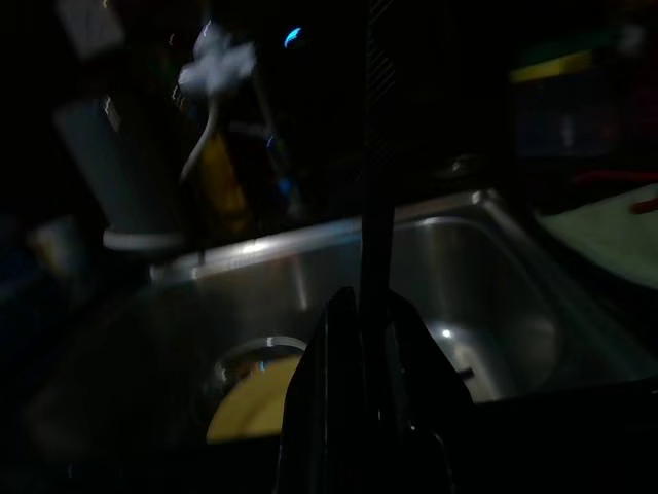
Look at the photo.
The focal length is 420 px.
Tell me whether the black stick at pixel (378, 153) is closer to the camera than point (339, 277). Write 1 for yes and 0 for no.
1
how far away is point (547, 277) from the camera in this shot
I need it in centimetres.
35.2 centimetres
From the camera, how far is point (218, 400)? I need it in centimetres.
56.5 centimetres
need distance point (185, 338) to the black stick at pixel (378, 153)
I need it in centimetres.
62.2 centimetres
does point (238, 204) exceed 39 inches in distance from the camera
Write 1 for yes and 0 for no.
0
